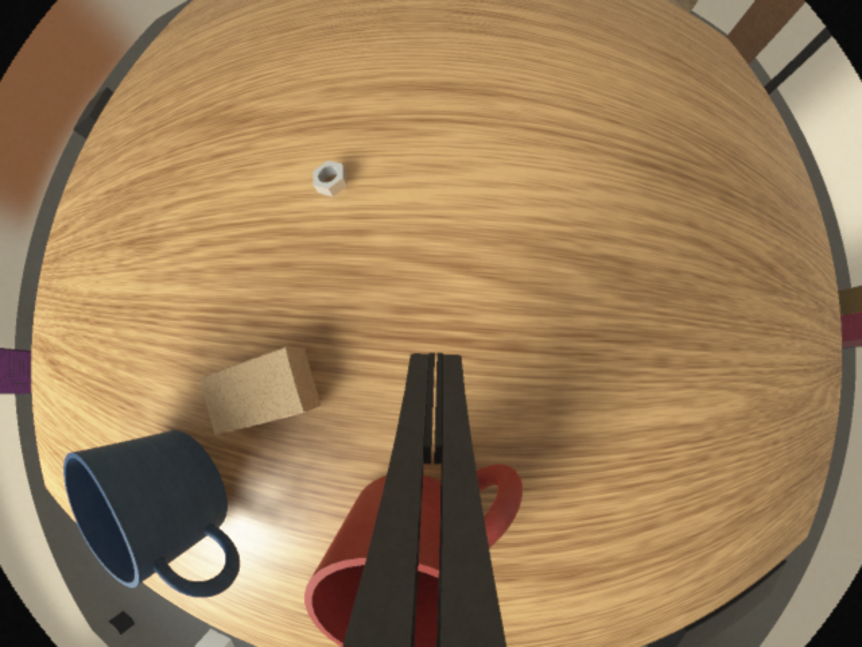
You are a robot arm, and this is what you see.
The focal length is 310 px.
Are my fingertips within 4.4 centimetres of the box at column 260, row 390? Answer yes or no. No
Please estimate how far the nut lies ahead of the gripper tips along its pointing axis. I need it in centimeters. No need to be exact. 11 centimetres
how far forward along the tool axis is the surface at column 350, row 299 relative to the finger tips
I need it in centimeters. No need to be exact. 6 centimetres
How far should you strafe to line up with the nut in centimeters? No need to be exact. Left by 7 centimetres
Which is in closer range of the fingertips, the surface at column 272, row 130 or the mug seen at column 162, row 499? The mug seen at column 162, row 499
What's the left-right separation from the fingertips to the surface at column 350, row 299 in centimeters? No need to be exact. Left by 5 centimetres
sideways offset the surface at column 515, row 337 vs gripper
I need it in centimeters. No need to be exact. Right by 4 centimetres
